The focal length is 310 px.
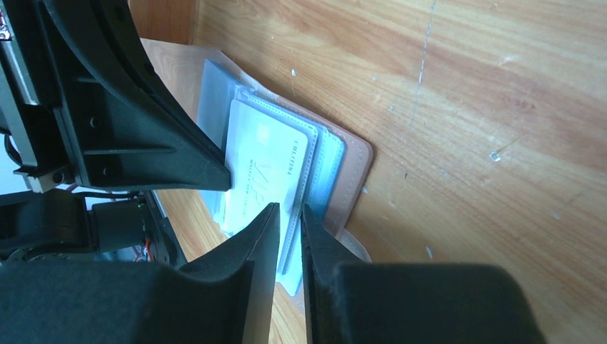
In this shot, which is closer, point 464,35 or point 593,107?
point 593,107

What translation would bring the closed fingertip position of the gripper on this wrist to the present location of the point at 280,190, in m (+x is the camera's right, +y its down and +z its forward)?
(-0.004, -0.009, 0.009)

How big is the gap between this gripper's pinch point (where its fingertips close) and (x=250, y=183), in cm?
3.5

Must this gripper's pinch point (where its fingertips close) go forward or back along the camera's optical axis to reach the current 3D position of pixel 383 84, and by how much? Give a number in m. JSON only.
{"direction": "back", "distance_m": 0.030}

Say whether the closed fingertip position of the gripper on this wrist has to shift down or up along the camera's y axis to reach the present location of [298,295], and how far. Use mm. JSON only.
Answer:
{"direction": "down", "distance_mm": 51}

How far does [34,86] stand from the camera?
0.471 feet

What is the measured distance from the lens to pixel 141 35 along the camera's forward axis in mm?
236

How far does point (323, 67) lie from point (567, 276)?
0.378 ft

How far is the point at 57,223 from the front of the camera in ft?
1.06

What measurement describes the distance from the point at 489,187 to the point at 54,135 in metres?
0.21

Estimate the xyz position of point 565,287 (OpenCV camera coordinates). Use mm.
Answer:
(70, 31, 80)

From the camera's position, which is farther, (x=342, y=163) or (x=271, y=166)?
(x=271, y=166)

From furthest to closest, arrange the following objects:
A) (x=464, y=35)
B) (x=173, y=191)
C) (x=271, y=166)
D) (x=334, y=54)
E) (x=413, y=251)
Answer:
(x=173, y=191), (x=271, y=166), (x=334, y=54), (x=413, y=251), (x=464, y=35)

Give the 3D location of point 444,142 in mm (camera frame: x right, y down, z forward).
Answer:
(48, -9, 102)

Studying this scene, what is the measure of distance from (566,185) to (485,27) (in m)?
0.05

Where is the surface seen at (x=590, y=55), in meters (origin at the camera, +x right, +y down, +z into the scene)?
(0.069, -0.028, 0.073)

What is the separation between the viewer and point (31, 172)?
0.16m

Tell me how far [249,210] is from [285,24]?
10.4 cm

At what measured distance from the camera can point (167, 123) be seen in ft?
0.55

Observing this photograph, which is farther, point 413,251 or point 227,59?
point 227,59

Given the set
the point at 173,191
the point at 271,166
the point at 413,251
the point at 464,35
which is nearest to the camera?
the point at 464,35

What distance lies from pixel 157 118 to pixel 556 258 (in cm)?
17.6

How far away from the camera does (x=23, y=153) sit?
0.16 m

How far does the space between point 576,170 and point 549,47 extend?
0.105ft

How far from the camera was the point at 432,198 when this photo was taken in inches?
4.21

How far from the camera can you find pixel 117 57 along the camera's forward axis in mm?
166

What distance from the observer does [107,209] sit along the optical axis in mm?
376
